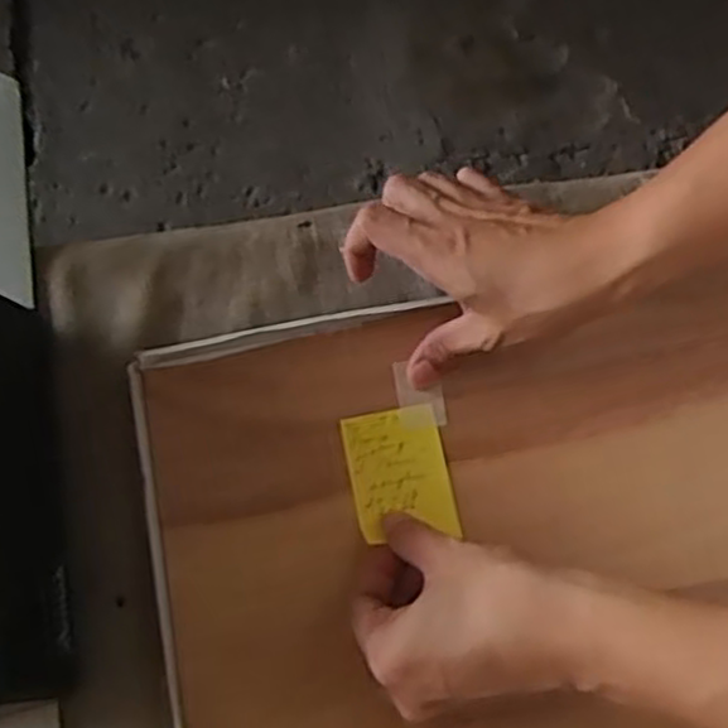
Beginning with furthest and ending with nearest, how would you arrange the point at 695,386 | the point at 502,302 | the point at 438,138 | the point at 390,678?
the point at 438,138, the point at 695,386, the point at 502,302, the point at 390,678

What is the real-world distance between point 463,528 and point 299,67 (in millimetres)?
1166

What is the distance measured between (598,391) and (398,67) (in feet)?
3.591

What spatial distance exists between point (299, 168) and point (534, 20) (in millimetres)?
500

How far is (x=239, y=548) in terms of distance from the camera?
18.53 inches

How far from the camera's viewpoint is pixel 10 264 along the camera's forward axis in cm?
52.1

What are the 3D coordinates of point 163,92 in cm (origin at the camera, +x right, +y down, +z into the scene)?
(-33.4, -45.2, 147.9)

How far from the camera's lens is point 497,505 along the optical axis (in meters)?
0.473

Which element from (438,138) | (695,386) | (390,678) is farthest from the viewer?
(438,138)

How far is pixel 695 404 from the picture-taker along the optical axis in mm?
482

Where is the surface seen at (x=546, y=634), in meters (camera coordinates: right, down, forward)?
(0.074, 0.109, 0.365)

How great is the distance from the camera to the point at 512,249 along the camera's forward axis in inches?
17.17

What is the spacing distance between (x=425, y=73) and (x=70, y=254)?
1039mm

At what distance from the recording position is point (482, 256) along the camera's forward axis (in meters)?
0.439

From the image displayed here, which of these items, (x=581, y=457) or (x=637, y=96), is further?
(x=637, y=96)

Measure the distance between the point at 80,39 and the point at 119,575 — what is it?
1267 millimetres

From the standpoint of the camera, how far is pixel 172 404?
0.488 metres

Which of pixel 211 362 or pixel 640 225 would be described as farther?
pixel 211 362

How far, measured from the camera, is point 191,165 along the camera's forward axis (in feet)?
4.692

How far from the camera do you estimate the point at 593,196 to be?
53.1cm

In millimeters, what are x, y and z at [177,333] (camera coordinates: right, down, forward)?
(-106, -18, 512)

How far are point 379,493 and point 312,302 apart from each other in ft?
0.379
